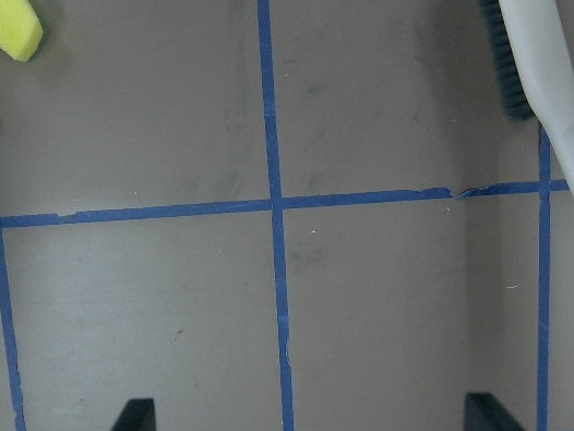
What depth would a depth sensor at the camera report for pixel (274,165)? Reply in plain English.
The camera is 43.9 cm from pixel (274,165).

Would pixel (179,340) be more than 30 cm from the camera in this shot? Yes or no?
Yes.

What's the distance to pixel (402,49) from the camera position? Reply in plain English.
About 43.2 cm.

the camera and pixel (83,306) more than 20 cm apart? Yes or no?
Yes.

